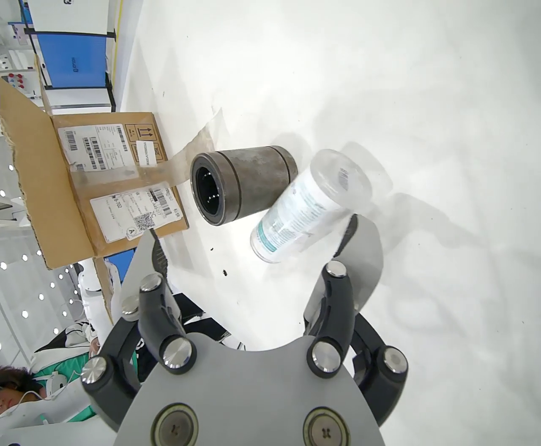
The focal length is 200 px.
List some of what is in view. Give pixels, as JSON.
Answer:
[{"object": "white labelled bottle", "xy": [310, 211]}]

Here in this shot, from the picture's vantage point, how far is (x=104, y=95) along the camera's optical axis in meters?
3.851

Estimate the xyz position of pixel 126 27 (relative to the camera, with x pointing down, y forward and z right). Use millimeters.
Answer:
(-2399, 2367, -1691)

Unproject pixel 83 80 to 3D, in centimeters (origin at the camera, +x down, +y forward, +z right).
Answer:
(-251.6, 351.1, -327.1)

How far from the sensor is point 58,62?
294.8 centimetres

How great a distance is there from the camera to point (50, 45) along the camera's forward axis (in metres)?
2.607

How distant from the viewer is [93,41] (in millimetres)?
2849

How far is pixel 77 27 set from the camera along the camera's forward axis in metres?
2.545

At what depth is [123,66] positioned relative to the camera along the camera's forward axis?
290.8cm

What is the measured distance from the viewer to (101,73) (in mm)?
3521

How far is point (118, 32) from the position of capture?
268.3 cm
